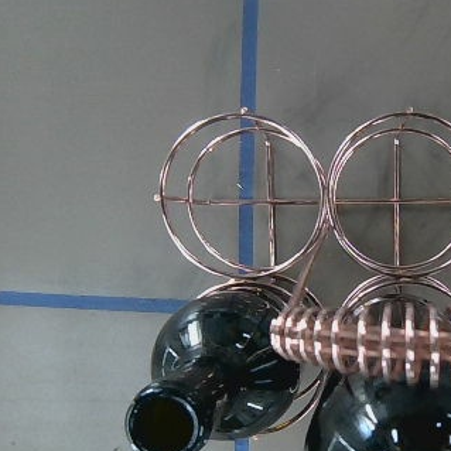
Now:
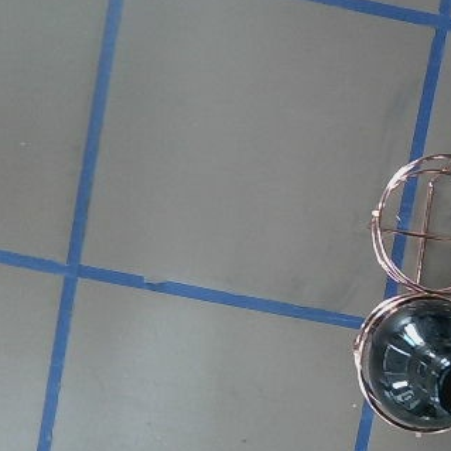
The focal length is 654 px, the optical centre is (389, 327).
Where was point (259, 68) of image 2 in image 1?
[52, 36]
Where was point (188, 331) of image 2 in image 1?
[33, 341]
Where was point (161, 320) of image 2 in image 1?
[3, 333]
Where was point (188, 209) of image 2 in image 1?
[6, 209]
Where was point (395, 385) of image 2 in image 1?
hidden
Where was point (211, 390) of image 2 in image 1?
[70, 401]
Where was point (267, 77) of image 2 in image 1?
[63, 44]
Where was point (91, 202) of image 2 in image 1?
out of view
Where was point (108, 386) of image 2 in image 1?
out of view
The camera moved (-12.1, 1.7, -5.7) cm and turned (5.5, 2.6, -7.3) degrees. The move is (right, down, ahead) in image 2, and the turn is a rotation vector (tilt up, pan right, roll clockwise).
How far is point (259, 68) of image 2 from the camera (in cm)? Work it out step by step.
Match in image 1: (52, 36)
Lens distortion: small
Corrected for the turn = (52, 36) rotated by (-5.5, -2.6, 7.3) degrees = (64, 62)
Disparity in x = 64 - 259 = -195 px
Pixels from centre = 64 - 389 = -325 px
Depth = (focal length * move right - pixels from centre * move ahead) / disparity = (654 * (-12.1) - (-325) * (-5.7)) / (-195) = (-7913.4 - 1852.5) / (-195) = -9765.9 / (-195) = 50.1 cm
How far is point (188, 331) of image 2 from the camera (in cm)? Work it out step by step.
Match in image 1: (33, 341)
Lens distortion: small
Corrected for the turn = (33, 341) rotated by (-5.5, -2.6, 7.3) degrees = (-11, 356)
Disparity in x = -11 - 188 = -199 px
Pixels from centre = -11 - 389 = -400 px
Depth = (focal length * move right - pixels from centre * move ahead) / disparity = (654 * (-12.1) - (-400) * (-5.7)) / (-199) = (-7913.4 - 2280) / (-199) = -10193.4 / (-199) = 51.2 cm
